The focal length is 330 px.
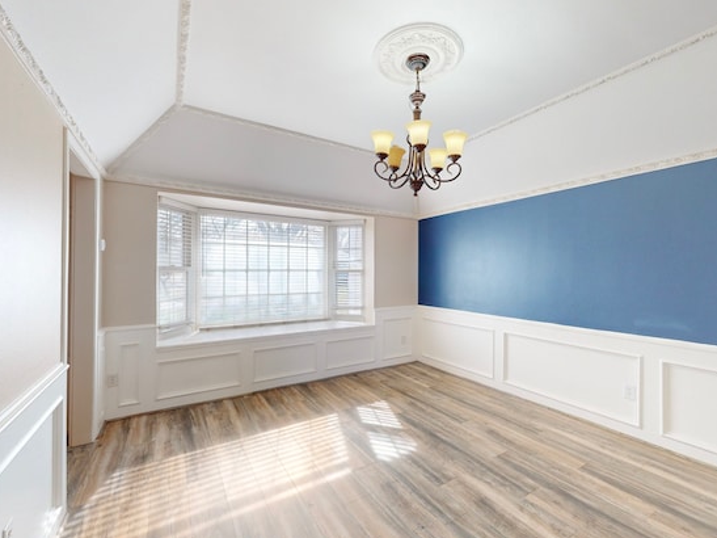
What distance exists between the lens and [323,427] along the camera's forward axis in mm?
2851

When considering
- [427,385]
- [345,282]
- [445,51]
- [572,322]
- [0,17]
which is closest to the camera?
[0,17]

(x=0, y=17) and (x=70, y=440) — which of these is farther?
(x=70, y=440)

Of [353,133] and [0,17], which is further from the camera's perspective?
[353,133]

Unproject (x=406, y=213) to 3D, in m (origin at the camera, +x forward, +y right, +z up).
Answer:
(4.67, 0.71, 0.79)

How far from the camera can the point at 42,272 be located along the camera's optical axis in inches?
59.8

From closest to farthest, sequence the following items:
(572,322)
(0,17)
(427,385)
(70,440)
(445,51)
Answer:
(0,17), (445,51), (70,440), (572,322), (427,385)

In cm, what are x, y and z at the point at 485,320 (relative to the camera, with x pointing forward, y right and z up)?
(388, 153, -62)

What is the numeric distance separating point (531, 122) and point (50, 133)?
10.6 feet

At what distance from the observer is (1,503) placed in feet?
3.86

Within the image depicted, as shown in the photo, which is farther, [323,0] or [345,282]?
[345,282]

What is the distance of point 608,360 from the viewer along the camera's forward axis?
9.21ft

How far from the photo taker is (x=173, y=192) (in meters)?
3.20

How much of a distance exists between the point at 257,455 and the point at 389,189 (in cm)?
320

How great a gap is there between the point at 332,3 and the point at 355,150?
6.11 ft

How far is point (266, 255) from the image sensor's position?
4.31m

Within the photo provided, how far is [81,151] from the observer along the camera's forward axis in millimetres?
2175

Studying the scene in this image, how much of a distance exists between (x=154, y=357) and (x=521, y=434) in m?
3.33

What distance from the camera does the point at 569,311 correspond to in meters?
3.10

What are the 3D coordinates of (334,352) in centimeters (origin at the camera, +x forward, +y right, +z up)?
(415, -29, -105)

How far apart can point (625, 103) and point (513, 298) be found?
202cm

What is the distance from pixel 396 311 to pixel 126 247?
3.19 meters

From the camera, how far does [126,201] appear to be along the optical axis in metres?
2.99
